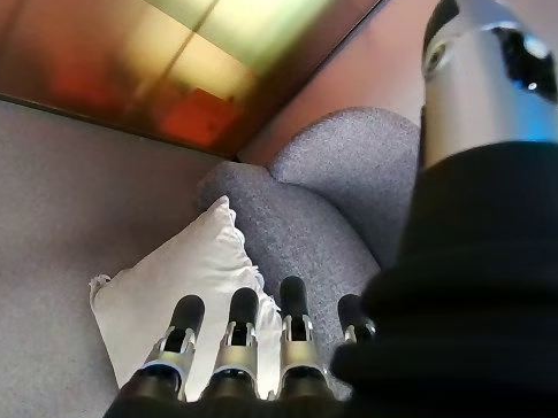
Of point (361, 80) and point (196, 362), nearest the camera position is point (196, 362).
In this image, point (542, 6) is behind point (88, 285) by roughly 14.1 inches.
As for point (21, 300) and point (75, 51), the farther away is point (75, 51).
Point (46, 1) sits 33.2 inches from the camera.
